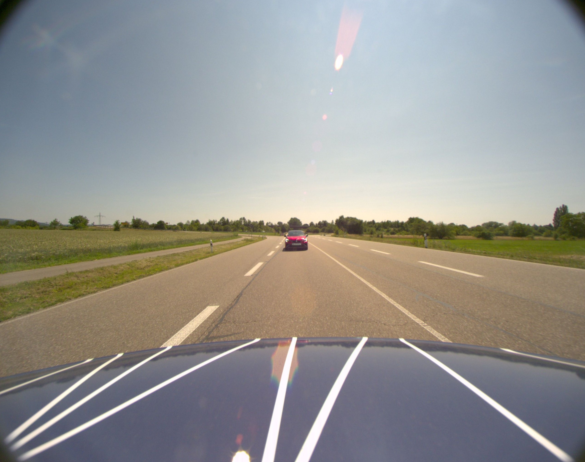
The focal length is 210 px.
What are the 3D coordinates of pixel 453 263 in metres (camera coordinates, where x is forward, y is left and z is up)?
(8.94, -7.03, -1.43)

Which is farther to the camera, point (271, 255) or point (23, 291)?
point (271, 255)

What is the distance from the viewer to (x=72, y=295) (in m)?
6.58

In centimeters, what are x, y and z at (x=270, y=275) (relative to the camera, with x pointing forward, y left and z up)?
(796, 84, -168)

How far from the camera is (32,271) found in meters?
9.61

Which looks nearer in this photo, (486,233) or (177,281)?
(177,281)

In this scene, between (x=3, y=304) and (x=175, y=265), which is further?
(x=175, y=265)

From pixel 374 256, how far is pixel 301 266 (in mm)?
5087

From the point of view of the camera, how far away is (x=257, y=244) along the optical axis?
27.0 m

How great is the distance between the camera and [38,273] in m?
9.46

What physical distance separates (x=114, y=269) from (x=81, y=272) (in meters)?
1.27

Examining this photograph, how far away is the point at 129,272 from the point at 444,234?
280ft

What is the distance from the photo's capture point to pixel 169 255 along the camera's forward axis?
14764 millimetres

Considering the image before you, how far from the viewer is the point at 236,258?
529 inches

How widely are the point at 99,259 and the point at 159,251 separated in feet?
18.9

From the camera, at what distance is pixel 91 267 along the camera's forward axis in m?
10.6

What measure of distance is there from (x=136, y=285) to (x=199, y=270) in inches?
102

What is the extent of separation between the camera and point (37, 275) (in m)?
8.96

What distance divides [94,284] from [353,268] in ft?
32.9

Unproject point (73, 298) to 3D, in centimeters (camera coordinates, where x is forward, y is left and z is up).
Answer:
(575, 598, -183)

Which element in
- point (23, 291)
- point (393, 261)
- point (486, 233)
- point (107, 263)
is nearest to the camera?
point (23, 291)

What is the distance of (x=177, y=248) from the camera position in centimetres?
2137

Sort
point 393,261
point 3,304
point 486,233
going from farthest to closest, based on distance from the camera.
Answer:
point 486,233
point 393,261
point 3,304
